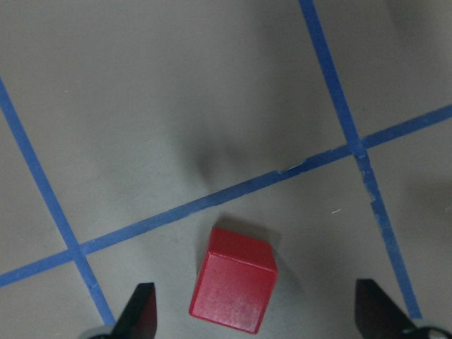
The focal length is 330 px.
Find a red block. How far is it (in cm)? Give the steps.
Location: (236, 282)
Edges: (223, 325), (249, 237)
Size in pixels = √((249 − 223)² + (325 − 237)²) = 92 px
True size ≈ 6.5 cm
Distance = focal length × true size ÷ size in pixels = 330 × 6.5 ÷ 92 = 23.3 cm
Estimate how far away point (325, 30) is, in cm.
23.8
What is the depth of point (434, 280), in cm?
26.5
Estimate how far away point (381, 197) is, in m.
0.255
